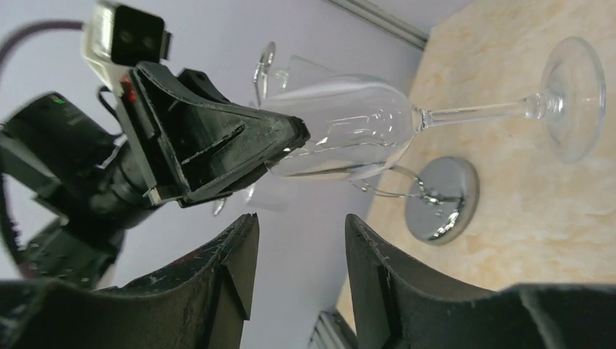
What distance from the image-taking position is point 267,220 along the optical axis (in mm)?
742

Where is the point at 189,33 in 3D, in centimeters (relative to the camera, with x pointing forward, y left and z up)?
(67.6, 25.6, 30.9)

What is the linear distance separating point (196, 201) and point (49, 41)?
66.0 cm

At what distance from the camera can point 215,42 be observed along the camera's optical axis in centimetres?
69.1

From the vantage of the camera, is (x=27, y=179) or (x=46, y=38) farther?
(x=46, y=38)

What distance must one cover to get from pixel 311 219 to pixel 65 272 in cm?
55.0

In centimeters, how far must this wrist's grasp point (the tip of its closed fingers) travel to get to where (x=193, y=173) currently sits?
9.2

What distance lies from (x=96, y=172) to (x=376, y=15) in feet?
2.366

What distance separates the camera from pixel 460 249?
43.9 centimetres

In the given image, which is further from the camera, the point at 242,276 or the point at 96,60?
the point at 96,60

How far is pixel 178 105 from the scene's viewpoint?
0.682 ft

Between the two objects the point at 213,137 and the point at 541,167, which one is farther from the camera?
the point at 541,167

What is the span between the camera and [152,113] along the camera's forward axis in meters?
0.205

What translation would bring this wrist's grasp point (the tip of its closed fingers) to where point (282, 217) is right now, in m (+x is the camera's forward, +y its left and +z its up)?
(0.602, 0.056, -0.077)

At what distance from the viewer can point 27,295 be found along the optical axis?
1.28 inches

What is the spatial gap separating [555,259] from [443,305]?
36.7cm

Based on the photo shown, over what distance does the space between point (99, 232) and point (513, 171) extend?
0.467 meters

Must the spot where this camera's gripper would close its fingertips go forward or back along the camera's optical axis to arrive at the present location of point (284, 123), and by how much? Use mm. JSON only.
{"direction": "forward", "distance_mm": 32}

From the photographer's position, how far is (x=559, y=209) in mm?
330

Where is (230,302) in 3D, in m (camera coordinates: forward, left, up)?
(0.093, 0.023, -0.038)

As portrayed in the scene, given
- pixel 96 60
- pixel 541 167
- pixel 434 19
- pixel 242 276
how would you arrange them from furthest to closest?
pixel 434 19
pixel 541 167
pixel 96 60
pixel 242 276

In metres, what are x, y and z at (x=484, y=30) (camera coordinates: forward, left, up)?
(0.558, -0.316, 0.263)

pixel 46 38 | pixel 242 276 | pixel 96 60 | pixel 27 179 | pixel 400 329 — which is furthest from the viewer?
pixel 46 38

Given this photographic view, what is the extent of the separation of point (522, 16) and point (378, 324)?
1.904 feet

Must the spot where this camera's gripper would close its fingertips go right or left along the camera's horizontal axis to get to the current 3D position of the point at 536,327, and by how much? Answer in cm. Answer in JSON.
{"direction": "right", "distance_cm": 2.7}

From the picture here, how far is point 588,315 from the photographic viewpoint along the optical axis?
3.2cm

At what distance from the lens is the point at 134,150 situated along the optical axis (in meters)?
0.206
